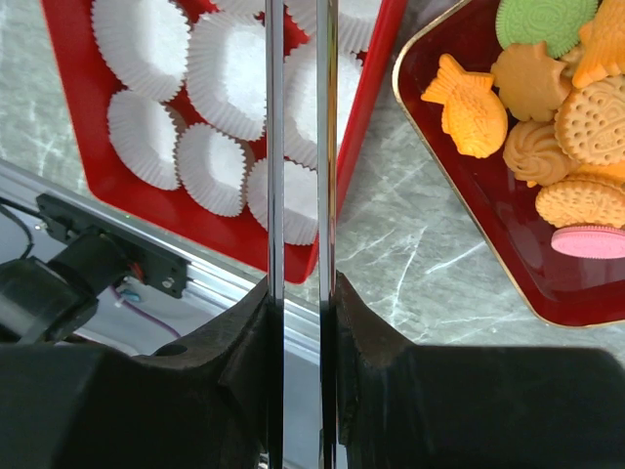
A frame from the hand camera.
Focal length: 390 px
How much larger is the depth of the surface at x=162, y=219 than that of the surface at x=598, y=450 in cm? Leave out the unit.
29.0
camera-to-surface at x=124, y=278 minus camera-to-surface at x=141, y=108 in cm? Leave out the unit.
21.2
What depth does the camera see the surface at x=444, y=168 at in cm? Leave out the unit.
24.4
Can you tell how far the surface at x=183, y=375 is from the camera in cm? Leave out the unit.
4.6
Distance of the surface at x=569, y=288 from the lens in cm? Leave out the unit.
28.6
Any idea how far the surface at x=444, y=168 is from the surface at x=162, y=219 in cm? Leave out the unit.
22.5
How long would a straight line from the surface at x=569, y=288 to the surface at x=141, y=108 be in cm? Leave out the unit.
35.2
